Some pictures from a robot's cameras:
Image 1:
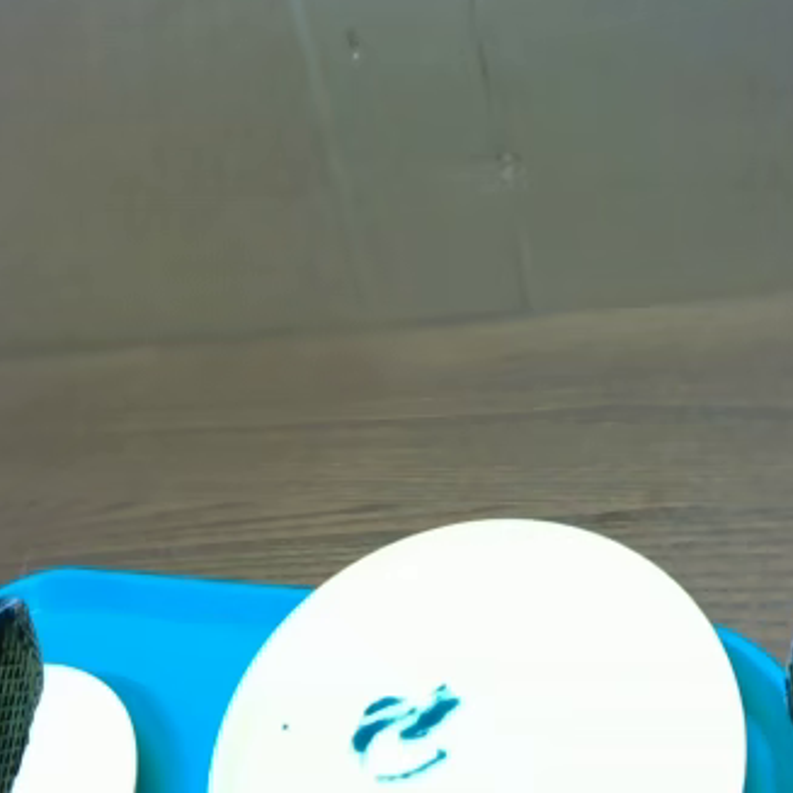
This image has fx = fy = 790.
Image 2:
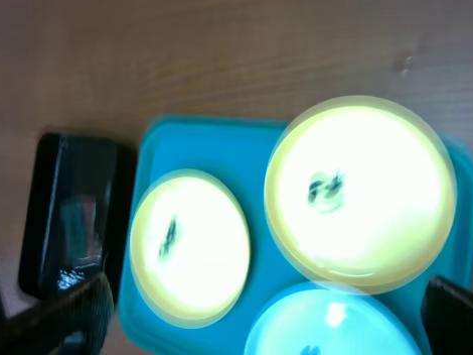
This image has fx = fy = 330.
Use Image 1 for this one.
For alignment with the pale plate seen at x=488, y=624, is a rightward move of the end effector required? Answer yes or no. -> yes
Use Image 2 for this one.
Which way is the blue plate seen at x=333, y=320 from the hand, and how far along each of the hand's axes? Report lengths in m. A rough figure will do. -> Head 0.07 m to the right, 0.21 m down and 0.18 m forward.
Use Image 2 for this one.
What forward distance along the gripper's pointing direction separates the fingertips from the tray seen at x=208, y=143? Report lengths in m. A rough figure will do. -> Approximately 0.34 m.
